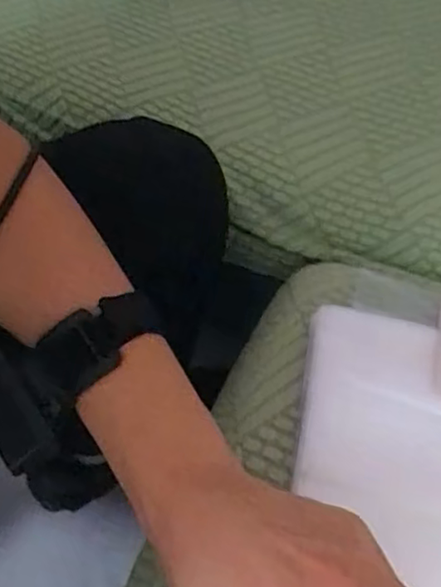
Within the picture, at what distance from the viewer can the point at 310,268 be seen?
0.51 m

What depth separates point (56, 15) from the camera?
0.58m

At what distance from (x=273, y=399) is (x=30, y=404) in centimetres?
15.8

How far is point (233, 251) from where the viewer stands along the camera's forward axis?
0.57 metres

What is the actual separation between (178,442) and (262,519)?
0.05 metres

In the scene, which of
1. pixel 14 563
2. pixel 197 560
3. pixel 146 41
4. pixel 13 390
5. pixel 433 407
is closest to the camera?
pixel 197 560

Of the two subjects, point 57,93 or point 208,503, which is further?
point 57,93

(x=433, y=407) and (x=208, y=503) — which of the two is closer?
(x=208, y=503)

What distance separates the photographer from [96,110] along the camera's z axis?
54.3 cm

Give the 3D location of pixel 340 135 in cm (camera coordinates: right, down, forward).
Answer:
(9.5, -12.6, 52.3)

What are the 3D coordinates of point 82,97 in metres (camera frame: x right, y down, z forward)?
(-0.120, -0.170, 0.549)

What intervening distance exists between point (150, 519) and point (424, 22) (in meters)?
0.48

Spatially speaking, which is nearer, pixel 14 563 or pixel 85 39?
pixel 85 39

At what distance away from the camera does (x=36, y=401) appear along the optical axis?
0.34 meters

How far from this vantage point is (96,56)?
55.9 cm

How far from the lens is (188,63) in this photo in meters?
0.56

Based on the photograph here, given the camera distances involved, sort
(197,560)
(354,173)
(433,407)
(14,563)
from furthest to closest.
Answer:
(14,563) > (354,173) > (433,407) > (197,560)

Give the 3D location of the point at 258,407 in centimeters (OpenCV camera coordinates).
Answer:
(2.4, 7.2, 42.5)

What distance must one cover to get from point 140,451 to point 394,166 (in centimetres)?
31.1

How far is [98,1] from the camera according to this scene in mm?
599

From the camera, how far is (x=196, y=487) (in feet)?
1.03

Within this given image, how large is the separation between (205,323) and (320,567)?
1.581ft

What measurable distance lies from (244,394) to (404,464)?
0.11 m
